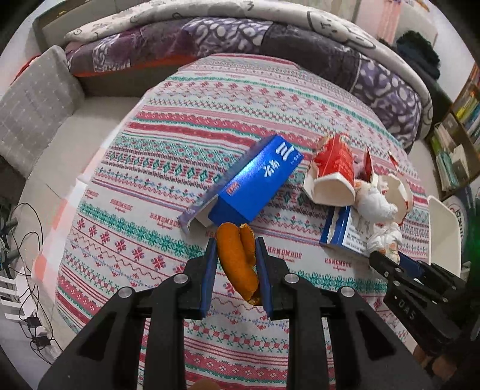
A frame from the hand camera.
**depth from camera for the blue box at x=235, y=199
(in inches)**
Approximately 6.7 inches.

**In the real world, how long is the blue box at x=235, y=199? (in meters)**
Approximately 0.131 meters.

